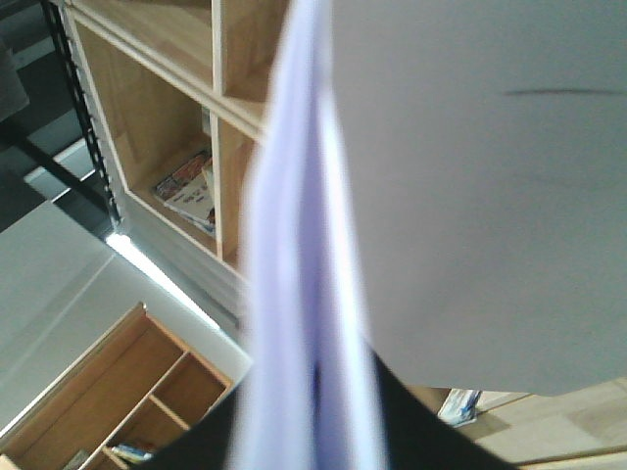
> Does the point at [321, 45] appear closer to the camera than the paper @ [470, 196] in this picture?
no
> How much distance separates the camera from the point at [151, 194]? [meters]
1.199 m
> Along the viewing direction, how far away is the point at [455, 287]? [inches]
8.1 in
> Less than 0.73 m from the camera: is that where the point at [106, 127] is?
no
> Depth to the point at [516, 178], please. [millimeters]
183 mm
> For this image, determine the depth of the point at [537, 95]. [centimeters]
21.3 cm
